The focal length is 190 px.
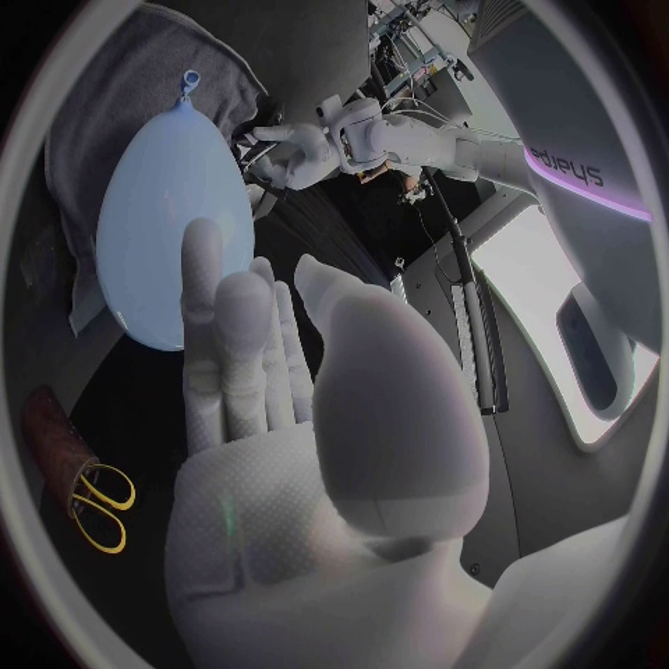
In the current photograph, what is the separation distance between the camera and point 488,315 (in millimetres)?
467

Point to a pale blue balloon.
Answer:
(167, 225)

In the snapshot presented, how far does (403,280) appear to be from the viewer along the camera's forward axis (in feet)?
8.831

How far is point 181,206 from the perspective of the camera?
0.096m

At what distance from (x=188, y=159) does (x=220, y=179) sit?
0.031m

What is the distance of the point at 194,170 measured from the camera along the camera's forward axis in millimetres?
96

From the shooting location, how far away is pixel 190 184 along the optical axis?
0.097 m

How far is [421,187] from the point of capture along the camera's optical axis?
1.623 meters

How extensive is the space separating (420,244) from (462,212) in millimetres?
825

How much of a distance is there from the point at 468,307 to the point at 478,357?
141 mm

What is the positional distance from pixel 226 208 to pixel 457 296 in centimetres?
68.8

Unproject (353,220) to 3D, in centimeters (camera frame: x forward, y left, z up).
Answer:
(256.3, -35.3, 133.4)

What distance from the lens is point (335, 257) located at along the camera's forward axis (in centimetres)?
180.9

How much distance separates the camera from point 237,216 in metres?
0.144

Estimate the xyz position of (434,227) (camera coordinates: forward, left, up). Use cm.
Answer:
(245.1, -160.9, 130.6)
